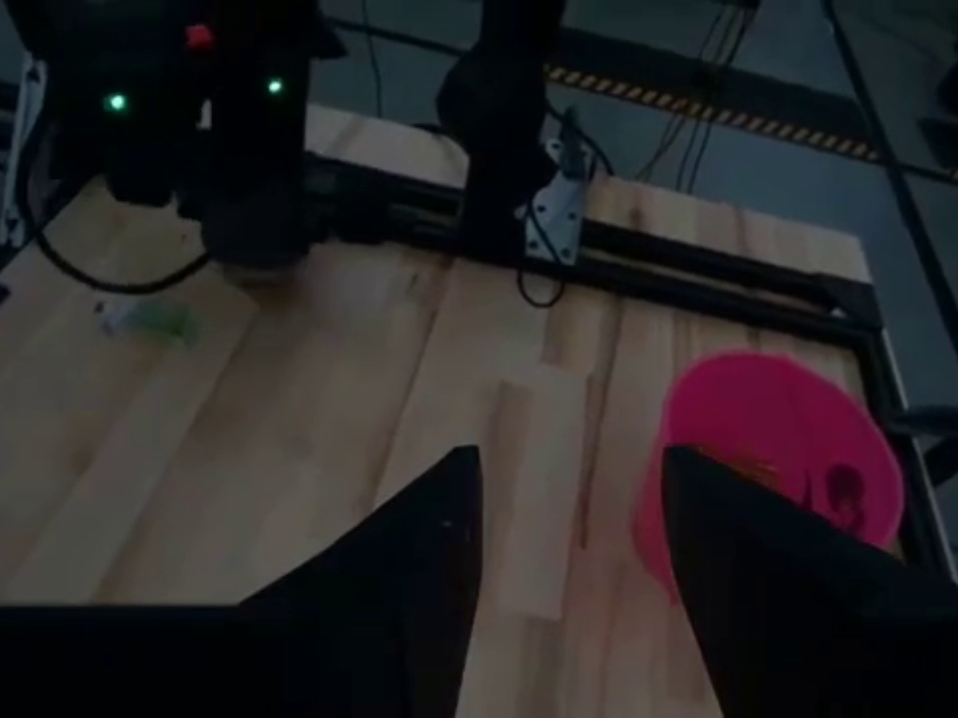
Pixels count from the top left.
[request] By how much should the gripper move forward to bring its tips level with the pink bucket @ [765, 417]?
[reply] 30.7cm
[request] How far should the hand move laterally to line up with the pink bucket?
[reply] 15.9cm to the right
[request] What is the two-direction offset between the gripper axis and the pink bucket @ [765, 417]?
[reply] 15.9cm to the right, 13.6cm down
